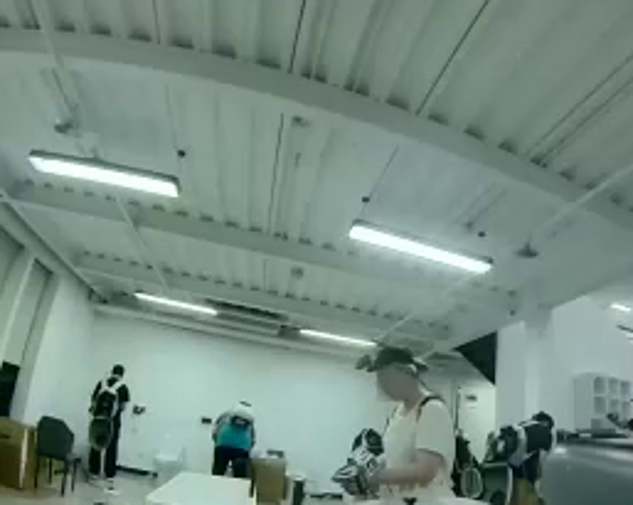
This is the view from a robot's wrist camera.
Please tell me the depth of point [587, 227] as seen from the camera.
239 cm
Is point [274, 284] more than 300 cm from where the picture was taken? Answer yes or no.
yes
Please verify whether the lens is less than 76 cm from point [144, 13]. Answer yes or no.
no
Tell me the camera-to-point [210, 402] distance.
513 cm
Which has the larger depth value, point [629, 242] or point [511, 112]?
point [629, 242]
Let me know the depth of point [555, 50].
141 cm
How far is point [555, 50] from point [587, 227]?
159 cm
